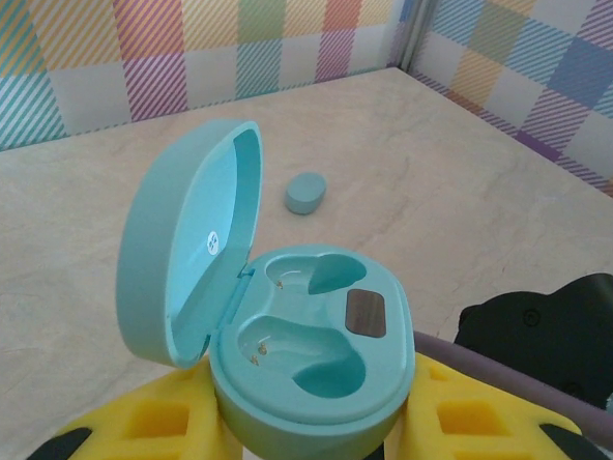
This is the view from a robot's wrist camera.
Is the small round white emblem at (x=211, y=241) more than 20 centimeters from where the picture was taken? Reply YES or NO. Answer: NO
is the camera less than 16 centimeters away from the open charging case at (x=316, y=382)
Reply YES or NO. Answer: YES
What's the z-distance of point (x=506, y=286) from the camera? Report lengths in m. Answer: about 0.455 meters
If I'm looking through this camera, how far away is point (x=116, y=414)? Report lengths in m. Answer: about 0.066 meters
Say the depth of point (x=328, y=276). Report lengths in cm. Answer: about 10.8 centimeters
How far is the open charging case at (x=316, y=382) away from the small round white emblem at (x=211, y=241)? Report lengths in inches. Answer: about 1.6 inches
